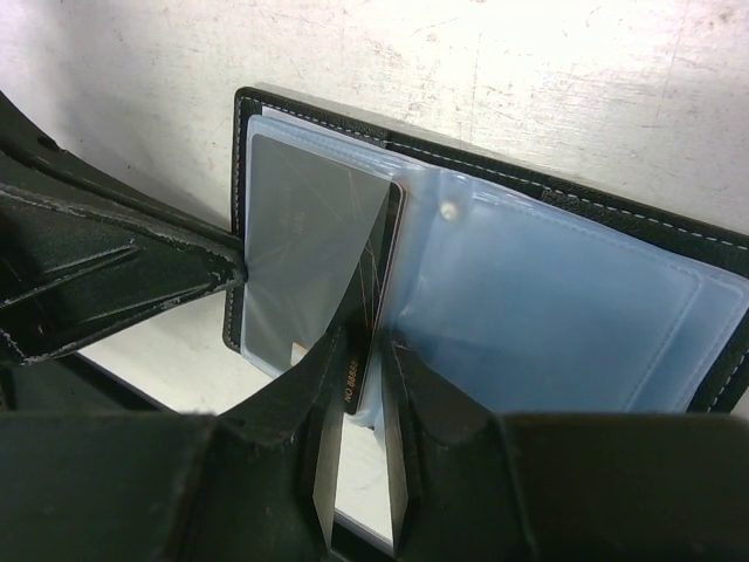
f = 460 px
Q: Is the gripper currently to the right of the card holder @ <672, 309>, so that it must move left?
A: no
